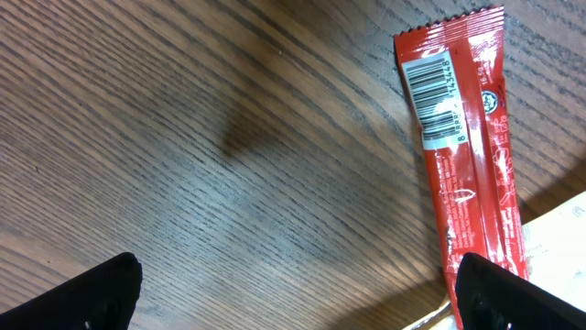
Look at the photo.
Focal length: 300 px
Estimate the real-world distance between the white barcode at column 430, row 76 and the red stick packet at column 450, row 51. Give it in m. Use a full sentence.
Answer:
Measured point to point, the white barcode at column 430, row 76 and the red stick packet at column 450, row 51 are 0.010 m apart.
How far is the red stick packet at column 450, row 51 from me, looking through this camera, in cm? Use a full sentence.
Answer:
In this image, the depth of the red stick packet at column 450, row 51 is roughly 10.0 cm.
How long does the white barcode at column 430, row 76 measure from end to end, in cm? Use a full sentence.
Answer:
The longest side of the white barcode at column 430, row 76 is approximately 3.3 cm.
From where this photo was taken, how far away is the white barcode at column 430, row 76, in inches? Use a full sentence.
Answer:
The distance from the camera to the white barcode at column 430, row 76 is 4.1 in.
